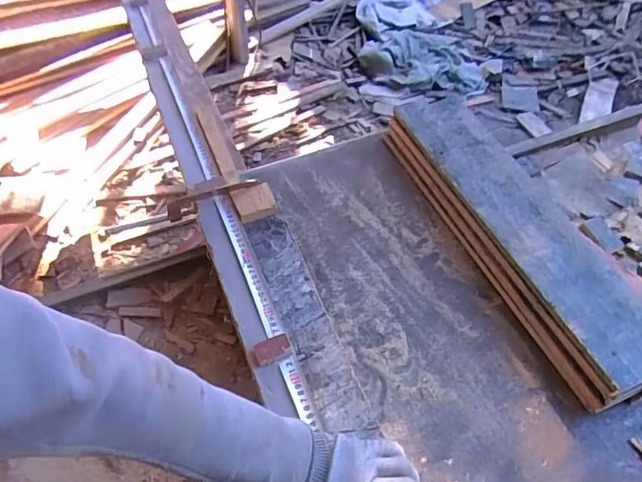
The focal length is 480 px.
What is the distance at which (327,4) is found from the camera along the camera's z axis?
91.10 inches

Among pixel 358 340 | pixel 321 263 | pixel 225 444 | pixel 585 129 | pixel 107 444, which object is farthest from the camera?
pixel 585 129

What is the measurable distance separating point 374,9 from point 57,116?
1557 mm

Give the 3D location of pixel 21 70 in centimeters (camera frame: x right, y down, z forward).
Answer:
(-116.3, -65.8, 189.9)

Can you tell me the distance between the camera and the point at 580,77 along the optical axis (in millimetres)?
2323

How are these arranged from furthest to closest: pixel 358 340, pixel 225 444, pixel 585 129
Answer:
1. pixel 585 129
2. pixel 358 340
3. pixel 225 444

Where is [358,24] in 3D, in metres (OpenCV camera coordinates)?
(0.173, -1.023, 2.376)

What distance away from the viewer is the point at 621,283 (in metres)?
0.683

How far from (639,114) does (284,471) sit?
3.425 ft

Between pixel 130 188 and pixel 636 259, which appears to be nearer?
pixel 636 259

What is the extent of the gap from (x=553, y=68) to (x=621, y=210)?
1693 millimetres

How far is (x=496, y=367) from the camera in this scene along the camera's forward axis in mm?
655

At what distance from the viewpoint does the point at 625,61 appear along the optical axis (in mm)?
2377

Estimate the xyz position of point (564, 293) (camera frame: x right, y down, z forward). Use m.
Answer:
(0.326, 0.071, 0.653)

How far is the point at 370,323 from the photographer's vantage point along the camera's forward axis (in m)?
0.697

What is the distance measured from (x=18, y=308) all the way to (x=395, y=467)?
40.1 cm

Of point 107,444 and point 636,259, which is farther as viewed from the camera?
point 636,259

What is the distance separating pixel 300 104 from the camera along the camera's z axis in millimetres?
2046

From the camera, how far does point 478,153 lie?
0.819m

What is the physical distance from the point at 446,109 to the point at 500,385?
0.489 metres

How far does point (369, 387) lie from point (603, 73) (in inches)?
91.17

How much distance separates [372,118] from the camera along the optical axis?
6.638 feet

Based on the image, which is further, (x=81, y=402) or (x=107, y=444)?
(x=107, y=444)
